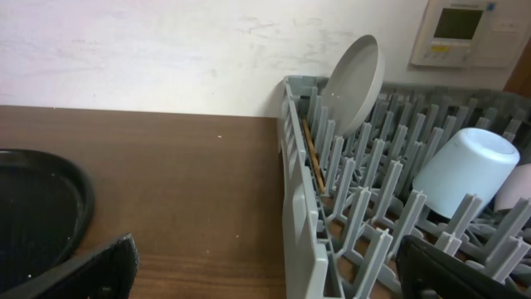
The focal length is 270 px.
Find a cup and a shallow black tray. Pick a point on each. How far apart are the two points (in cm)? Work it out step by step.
Cup: pixel (470, 166), depth ≈ 26.6 cm
Shallow black tray: pixel (46, 193), depth ≈ 35.4 cm
Difference in the image plane ≈ 49.6 cm
Depth difference = 35.4 − 26.6 = 8.8 cm
Straight-line distance = √(difference in the image plane² + depth difference²) = √(49.6² + 8.8²) = 50.4 cm
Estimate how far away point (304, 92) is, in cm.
57.8
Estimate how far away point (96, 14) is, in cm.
51.4
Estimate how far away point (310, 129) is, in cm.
53.5
